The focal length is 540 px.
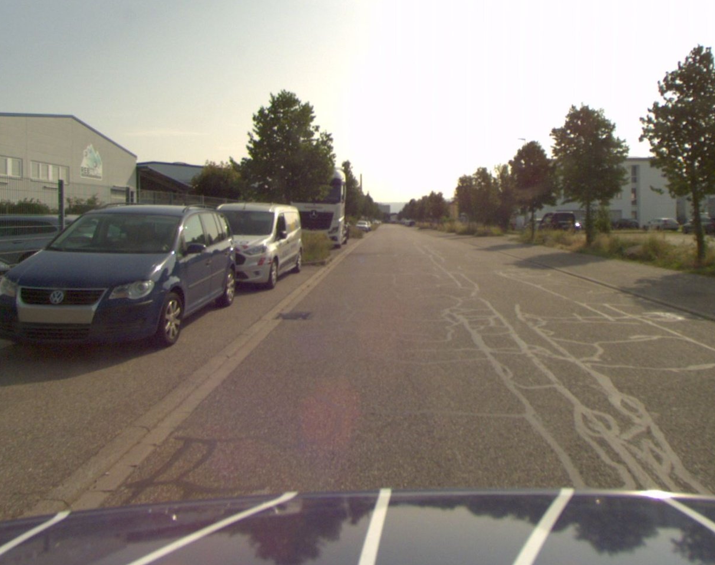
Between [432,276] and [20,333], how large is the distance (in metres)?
10.4

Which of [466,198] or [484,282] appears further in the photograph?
[466,198]

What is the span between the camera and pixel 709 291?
1096 cm

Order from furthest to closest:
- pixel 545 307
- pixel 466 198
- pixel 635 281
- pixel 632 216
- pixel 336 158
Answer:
1. pixel 632 216
2. pixel 466 198
3. pixel 336 158
4. pixel 635 281
5. pixel 545 307

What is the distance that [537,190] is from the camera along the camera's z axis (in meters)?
28.1

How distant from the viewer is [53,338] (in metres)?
5.53

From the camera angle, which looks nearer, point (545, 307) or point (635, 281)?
point (545, 307)

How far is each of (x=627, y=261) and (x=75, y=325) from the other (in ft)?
52.4

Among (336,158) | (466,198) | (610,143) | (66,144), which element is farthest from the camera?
(466,198)

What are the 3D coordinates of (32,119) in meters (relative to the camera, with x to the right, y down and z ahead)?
(-20.71, -10.56, 34.71)

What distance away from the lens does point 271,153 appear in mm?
17374

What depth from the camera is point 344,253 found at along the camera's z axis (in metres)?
23.0

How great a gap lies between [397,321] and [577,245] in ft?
53.5

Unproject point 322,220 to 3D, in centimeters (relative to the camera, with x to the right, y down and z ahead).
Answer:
(-147, -285, 2396)

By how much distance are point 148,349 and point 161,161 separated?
66.6 m

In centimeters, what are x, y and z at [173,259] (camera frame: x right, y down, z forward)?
(-219, -30, 662)

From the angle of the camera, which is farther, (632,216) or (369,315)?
(632,216)

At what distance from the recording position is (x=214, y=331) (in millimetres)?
7947

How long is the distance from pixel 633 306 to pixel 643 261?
7.46 meters

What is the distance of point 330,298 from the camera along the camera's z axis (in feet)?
36.0

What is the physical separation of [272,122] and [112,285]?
12.4 metres

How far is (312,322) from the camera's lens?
28.7 ft

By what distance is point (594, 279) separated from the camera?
1346cm
